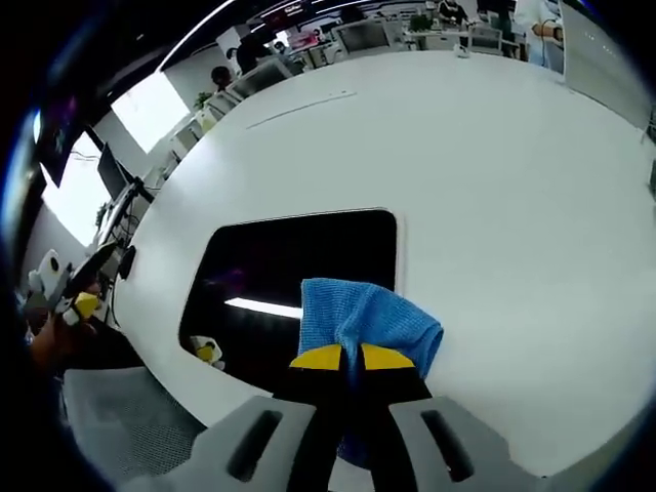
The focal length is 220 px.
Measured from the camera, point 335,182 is 223 millimeters away.
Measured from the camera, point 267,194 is 256 millimeters away.
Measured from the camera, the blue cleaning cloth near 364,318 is 112 millimeters away.
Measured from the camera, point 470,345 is 108 millimeters away.
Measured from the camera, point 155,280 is 274 millimeters away.
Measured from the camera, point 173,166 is 3501 millimeters away.
